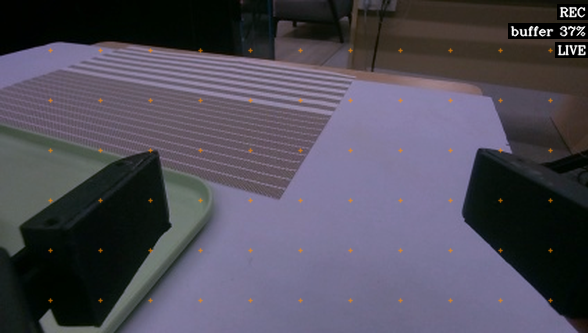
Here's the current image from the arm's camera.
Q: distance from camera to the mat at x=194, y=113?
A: 357 mm.
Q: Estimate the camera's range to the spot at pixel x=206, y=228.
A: That's 215 mm.
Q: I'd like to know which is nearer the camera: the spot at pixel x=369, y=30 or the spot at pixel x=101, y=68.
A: Going with the spot at pixel x=101, y=68.
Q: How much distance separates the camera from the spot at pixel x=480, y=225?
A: Roughly 75 mm.
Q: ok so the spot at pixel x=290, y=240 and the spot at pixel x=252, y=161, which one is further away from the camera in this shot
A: The spot at pixel x=252, y=161.
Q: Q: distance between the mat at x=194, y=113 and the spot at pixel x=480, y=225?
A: 335 mm or so.
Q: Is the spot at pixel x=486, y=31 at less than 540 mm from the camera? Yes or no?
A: No
